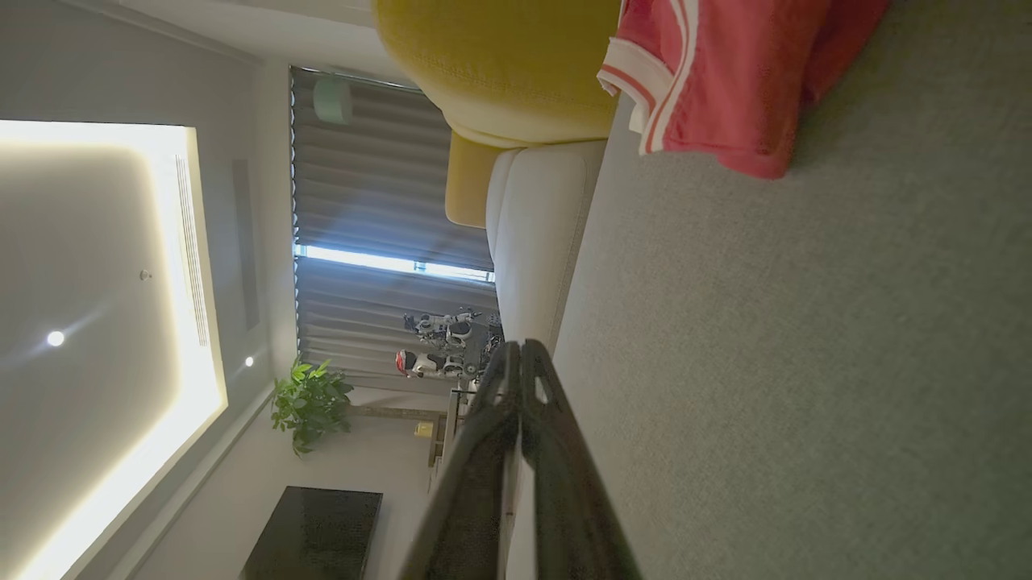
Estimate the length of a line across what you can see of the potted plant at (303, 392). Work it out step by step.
True span ≈ 63.1 cm
Opposite edges: (291, 369), (326, 432)
Span in pixels = √((326 - 291)² + (432 - 369)²) = 72 px
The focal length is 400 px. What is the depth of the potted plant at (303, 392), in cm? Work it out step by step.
Depth = focal length × true span / span in pixels = 400 × 63.1 / 72 = 350.6 cm
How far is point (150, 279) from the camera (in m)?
2.306
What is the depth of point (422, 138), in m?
3.585
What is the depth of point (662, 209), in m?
0.252
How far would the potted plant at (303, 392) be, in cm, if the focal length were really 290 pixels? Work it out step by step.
Depth = focal length × true span / span in pixels = 290 × 63.1 / 72 = 254.2 cm
